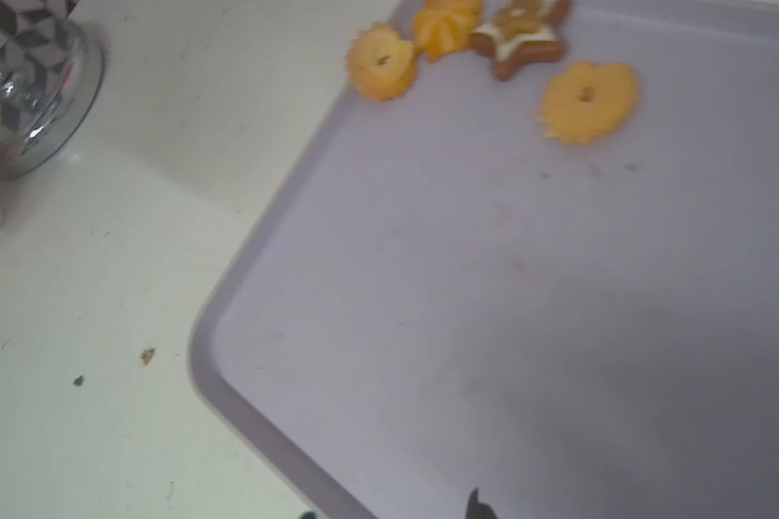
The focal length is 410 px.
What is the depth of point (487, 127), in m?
0.217
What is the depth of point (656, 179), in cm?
18.1
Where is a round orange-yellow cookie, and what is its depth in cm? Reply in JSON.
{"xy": [591, 96], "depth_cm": 19.6}
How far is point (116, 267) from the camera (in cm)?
27.9
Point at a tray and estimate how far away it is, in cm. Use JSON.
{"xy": [619, 332], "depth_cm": 16.7}
